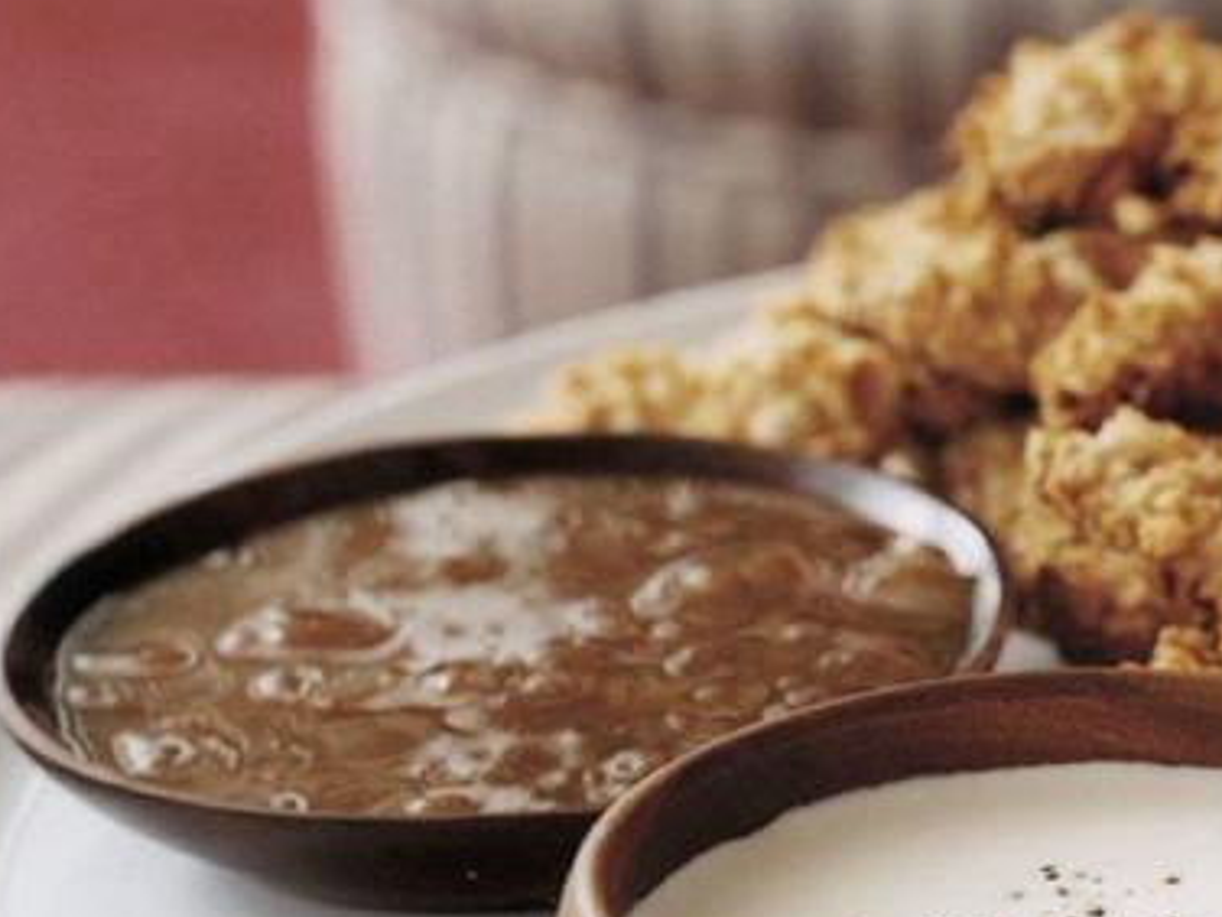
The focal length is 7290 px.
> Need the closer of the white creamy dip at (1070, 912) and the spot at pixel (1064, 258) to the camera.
The white creamy dip at (1070, 912) is nearer the lens.
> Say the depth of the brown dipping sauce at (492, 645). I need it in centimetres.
Its depth is about 93.2 centimetres.
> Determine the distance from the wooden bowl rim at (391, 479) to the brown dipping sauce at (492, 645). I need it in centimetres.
Roughly 4.6 centimetres in a straight line.
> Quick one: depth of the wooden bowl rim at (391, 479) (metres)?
The camera is 0.971 metres from the wooden bowl rim at (391, 479).
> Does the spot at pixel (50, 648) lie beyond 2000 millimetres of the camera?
no
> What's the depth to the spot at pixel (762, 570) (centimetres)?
Approximately 94.6 centimetres.
